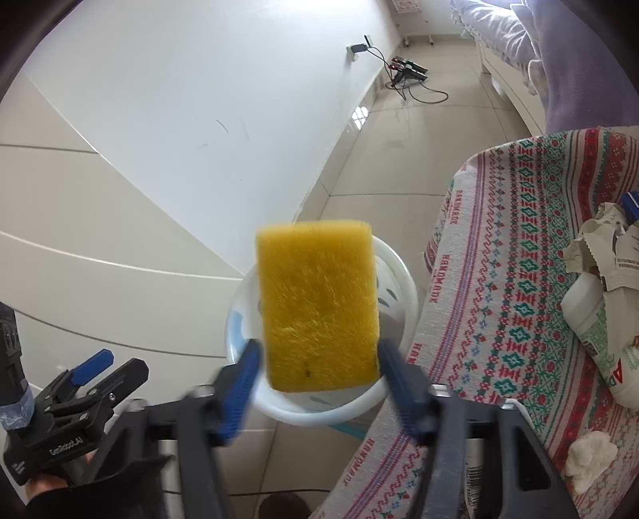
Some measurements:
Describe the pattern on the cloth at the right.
It has woven-looking stripes with geometric motifs, including green diamond shapes, in red, green and purple on a pale background.

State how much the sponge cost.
I can't tell the sponge's price from the photo.

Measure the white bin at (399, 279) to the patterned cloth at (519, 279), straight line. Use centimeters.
9.9 centimetres

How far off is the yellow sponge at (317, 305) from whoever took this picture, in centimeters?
11.2 centimetres

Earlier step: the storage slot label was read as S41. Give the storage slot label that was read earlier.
S41

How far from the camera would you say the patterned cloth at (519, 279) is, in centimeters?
13.5 centimetres

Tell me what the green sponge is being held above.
The sponge is actually yellow, and it is held above a white round container.

